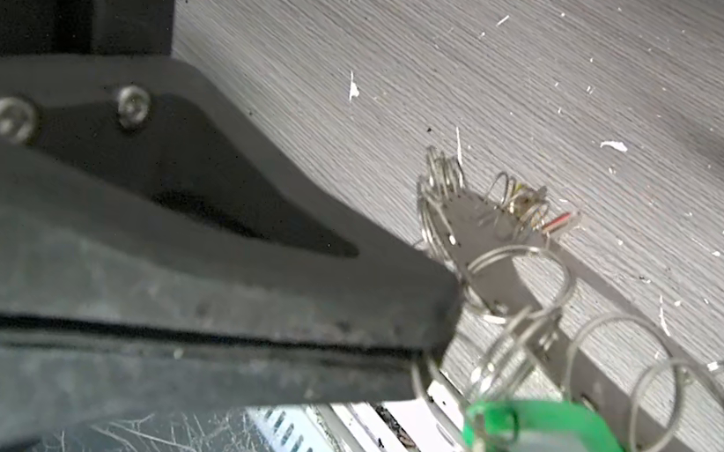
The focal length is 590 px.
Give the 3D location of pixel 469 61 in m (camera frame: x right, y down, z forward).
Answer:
(0.075, -0.107, 0.393)

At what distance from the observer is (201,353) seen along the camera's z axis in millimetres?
83

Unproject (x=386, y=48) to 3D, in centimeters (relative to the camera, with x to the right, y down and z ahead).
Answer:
(1.9, -12.5, 43.7)

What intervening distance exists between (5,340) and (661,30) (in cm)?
34.0

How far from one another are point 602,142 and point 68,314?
0.317 metres

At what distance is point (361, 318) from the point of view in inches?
3.20

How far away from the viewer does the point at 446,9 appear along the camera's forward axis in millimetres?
407

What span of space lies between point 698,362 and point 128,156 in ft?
0.973

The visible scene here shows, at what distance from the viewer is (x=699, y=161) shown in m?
0.302

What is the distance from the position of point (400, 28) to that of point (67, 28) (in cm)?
33.5

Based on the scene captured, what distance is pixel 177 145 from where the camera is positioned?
0.117 metres

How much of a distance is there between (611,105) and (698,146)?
0.183 ft

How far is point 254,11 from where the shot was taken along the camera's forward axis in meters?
0.521

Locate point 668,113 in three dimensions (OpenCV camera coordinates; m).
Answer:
(0.178, -0.060, 0.312)

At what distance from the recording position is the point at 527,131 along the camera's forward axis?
36.7 centimetres

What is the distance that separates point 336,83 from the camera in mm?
464

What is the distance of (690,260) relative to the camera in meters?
0.305

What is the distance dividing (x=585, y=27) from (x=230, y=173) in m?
0.303
